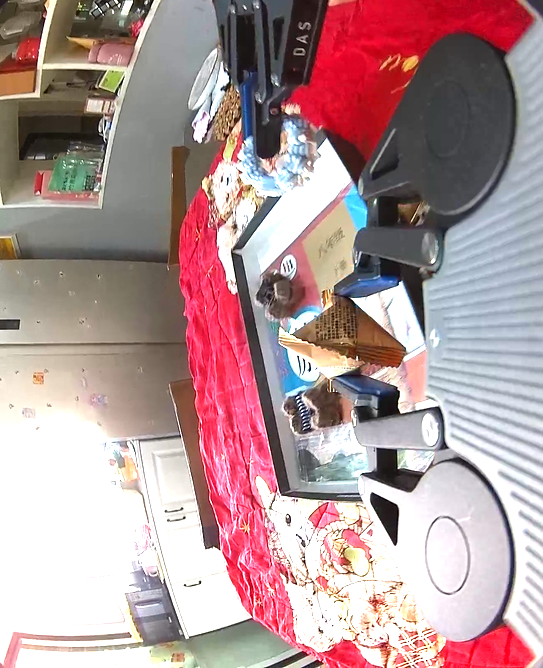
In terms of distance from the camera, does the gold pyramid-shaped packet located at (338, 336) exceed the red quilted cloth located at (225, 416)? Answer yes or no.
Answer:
no
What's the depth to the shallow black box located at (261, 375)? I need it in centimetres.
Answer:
roughly 36.2cm
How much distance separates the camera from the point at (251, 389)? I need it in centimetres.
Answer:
roughly 44.5cm
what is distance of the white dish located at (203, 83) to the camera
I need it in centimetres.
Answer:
roughly 65.5cm
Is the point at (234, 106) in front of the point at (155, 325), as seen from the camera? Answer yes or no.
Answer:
yes
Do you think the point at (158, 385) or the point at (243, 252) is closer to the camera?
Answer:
the point at (243, 252)
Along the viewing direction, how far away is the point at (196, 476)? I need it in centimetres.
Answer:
roughly 74.9cm
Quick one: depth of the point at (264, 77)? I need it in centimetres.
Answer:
roughly 12.8cm
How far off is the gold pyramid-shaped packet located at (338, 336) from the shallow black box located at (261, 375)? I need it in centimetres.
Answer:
roughly 23.3cm
